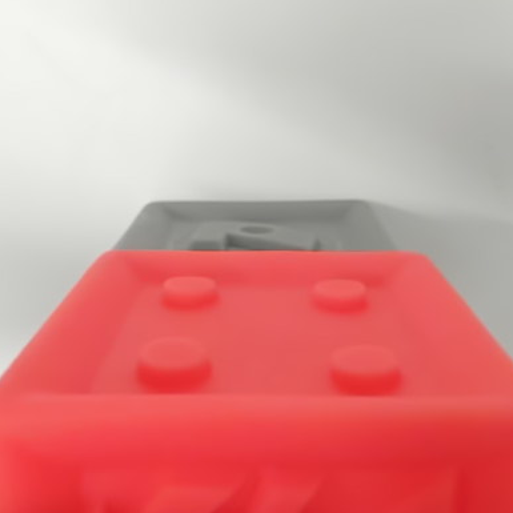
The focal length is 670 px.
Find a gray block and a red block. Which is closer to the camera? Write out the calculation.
Gray block: at (179, 227), depth ≈ 15.4 cm
Red block: at (268, 413), depth ≈ 7.0 cm
Depths: 7.0 < 15.4
Closer to the camera: red block
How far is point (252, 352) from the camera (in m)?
0.082
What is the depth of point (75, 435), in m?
0.069
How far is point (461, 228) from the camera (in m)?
0.166
